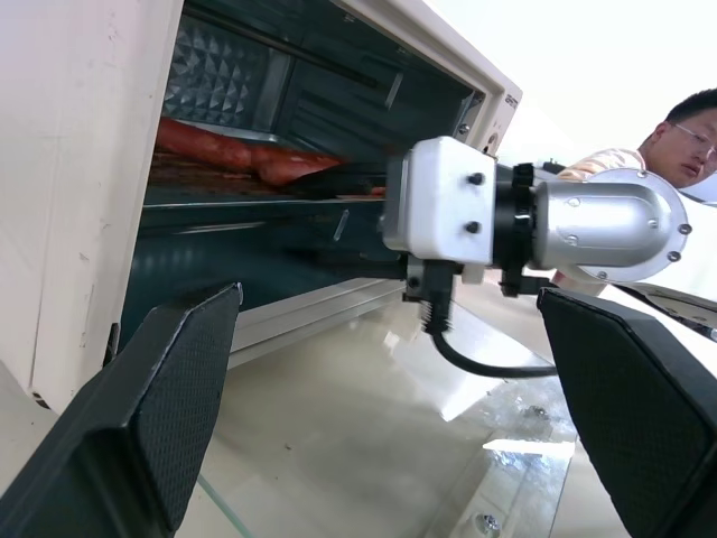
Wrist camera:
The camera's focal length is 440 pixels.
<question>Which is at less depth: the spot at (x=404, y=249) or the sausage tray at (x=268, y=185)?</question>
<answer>I'd say the spot at (x=404, y=249).</answer>
